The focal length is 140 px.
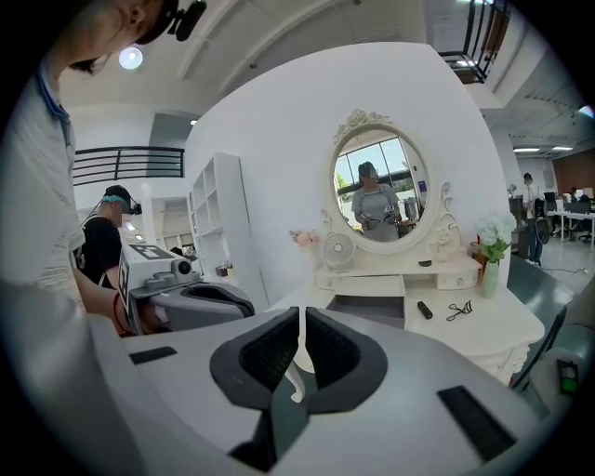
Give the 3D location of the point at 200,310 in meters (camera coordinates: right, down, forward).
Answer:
(-0.082, 0.058, 0.094)

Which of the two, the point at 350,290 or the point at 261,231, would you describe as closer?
the point at 350,290

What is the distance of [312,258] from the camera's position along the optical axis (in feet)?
2.572

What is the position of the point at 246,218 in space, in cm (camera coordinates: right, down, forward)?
(-48.5, -19.8, 122.5)

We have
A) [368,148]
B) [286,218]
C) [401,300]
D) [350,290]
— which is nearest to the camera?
[401,300]

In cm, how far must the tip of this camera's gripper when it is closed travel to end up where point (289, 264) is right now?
93.4

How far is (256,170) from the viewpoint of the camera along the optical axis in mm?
1083

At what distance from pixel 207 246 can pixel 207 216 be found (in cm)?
36.4

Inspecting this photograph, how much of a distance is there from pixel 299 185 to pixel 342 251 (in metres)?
0.496

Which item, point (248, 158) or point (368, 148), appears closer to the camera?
point (368, 148)

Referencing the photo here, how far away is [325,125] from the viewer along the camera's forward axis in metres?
0.658

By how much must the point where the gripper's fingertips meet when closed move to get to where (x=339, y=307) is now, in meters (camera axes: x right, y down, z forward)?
(0.161, 0.209, 0.394)

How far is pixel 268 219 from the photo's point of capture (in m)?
1.089

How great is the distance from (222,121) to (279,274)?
76.97 inches

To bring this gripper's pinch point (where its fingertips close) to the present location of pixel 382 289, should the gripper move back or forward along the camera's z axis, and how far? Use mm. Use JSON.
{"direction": "forward", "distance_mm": 330}

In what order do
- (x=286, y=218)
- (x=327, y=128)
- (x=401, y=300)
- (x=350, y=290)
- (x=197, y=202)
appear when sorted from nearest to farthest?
(x=401, y=300) < (x=350, y=290) < (x=327, y=128) < (x=286, y=218) < (x=197, y=202)

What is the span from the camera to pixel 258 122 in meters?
0.961

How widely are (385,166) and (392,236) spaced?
34.0cm

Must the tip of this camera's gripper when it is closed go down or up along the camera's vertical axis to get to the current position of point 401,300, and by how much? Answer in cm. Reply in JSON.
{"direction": "down", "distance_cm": 14.6}

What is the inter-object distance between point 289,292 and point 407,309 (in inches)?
33.85

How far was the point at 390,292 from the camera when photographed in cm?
40.4

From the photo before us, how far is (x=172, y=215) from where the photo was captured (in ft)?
10.522

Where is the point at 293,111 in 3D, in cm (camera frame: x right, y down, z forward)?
(-4.5, -87.2, 75.1)

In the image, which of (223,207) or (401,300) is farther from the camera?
(223,207)

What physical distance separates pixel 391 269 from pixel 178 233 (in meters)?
4.844

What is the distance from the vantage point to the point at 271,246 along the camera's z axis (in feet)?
3.691

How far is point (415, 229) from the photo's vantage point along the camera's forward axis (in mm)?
533
